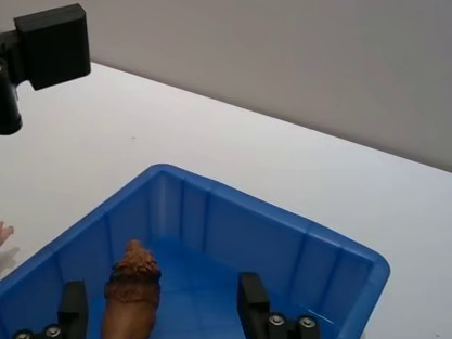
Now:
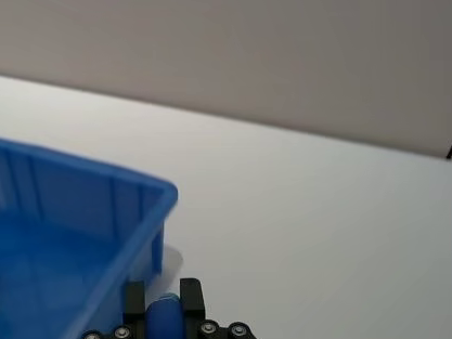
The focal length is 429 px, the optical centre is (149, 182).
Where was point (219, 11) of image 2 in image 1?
[422, 35]
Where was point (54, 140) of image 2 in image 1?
[207, 158]
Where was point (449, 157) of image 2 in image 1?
out of view
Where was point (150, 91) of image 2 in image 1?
[311, 113]
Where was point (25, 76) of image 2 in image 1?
[172, 79]
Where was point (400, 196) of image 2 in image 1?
out of view
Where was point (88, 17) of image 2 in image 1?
[255, 27]
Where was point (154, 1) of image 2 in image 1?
[340, 17]
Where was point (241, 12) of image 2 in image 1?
out of view
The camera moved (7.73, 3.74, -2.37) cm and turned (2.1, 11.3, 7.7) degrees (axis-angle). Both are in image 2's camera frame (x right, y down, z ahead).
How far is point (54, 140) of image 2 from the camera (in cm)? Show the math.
Match in image 1: (207, 158)
Lens distortion: small
Corrected for the turn = (207, 158) rotated by (-2.1, -11.3, -7.7) degrees = (120, 172)
Parallax in x = 120 − 54 = 66 px
Pixels from centre = 120 − 149 = -29 px
Depth = (focal length × move right − pixels from centre × move ahead) ÷ parallax = (429 × 7.73 − (-29) × (-2.37)) ÷ 66 = (3316.17 − 68.73) ÷ 66 = 3247.44 ÷ 66 = 49.2 cm
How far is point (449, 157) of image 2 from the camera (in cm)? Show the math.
Match in image 1: out of view, so can't triangulate
Estimated depth ≈ 46.6 cm
